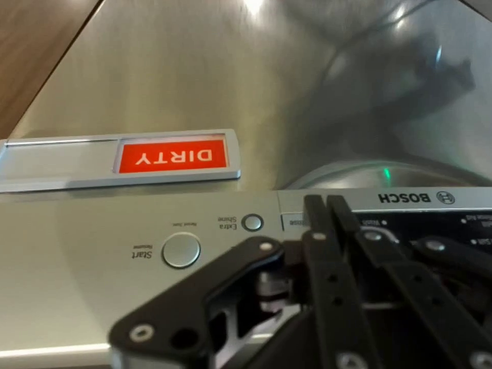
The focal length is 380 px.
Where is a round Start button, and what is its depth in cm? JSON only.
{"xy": [181, 249], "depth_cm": 20.7}
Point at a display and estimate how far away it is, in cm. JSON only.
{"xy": [468, 228], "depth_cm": 23.1}
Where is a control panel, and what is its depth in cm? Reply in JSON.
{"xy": [26, 277], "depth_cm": 19.7}
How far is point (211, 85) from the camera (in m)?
0.36
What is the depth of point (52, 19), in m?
0.47
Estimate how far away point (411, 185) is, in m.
0.27
